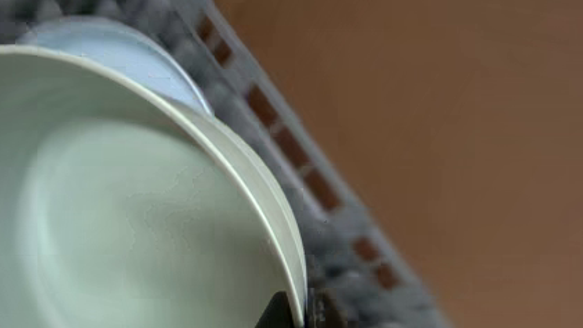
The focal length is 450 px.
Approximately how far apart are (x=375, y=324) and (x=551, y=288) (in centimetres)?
18.1

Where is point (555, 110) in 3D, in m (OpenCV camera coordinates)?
(0.248, -0.051, 0.413)

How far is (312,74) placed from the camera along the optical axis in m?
0.542

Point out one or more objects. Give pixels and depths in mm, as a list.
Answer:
- light blue bowl [123, 46]: 272 mm
- pale green bowl [68, 233]: 144 mm

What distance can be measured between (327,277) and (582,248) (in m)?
0.247

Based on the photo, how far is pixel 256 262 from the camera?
13.1cm

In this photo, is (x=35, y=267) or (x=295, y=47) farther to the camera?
(x=295, y=47)

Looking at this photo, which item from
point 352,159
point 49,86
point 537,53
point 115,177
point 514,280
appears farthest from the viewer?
point 352,159

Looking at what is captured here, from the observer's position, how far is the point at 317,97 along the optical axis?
0.546m

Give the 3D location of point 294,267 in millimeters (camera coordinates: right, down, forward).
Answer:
(1, 20, 90)

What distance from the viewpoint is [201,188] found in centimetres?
13.1

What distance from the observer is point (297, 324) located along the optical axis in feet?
0.255

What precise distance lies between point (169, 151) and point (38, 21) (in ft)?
1.187

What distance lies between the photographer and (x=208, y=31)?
1.556ft

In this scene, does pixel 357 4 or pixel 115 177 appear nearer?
pixel 115 177

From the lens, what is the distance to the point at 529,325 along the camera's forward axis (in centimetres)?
47.0

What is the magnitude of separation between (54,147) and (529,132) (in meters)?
0.423

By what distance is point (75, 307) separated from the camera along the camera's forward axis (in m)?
0.145
